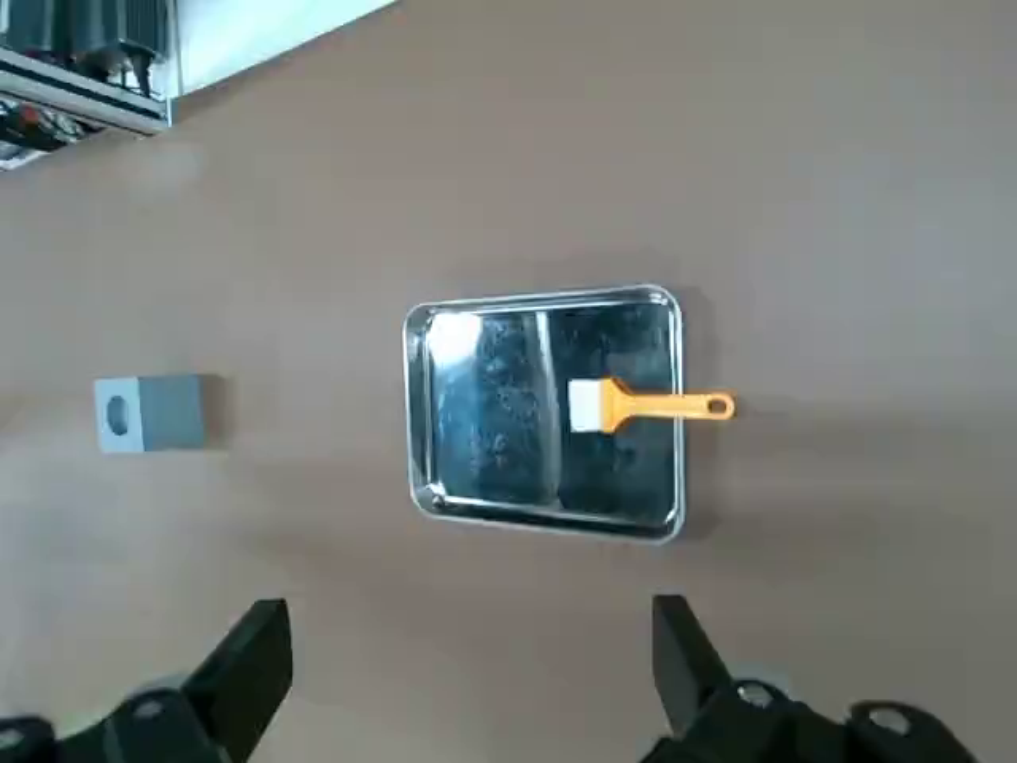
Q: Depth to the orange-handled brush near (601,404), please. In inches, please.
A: 20 in.
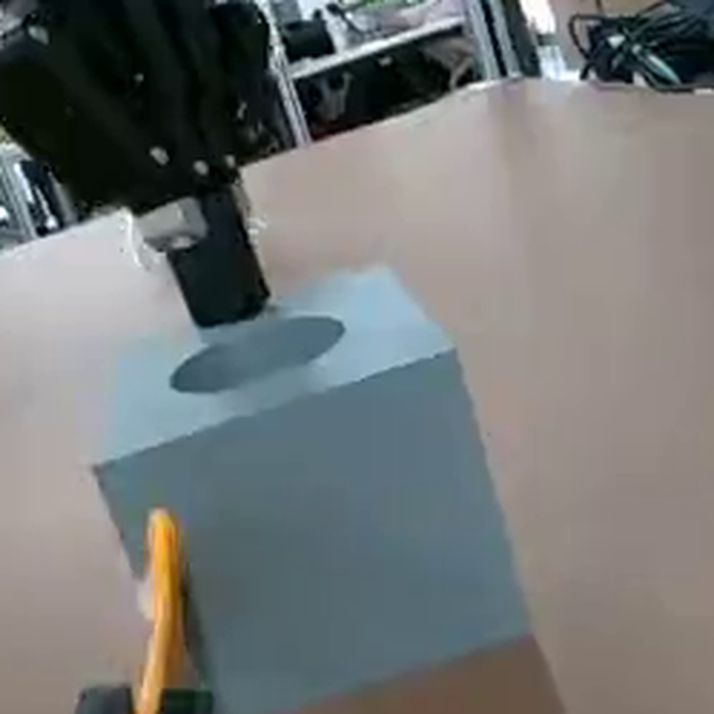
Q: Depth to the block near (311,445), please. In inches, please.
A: 10 in.
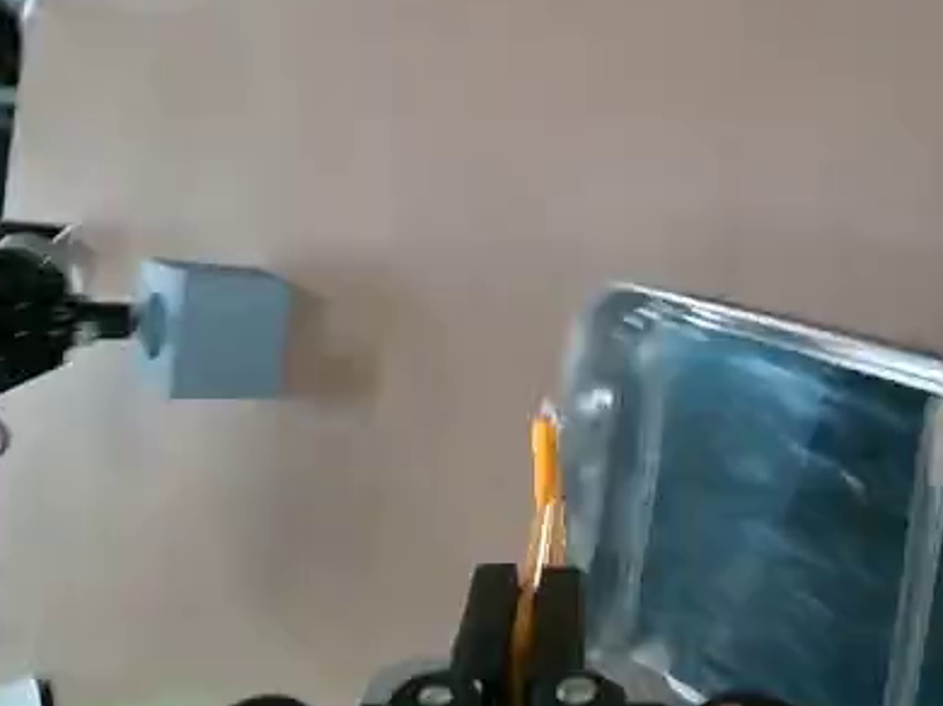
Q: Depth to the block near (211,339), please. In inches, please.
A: 26 in.
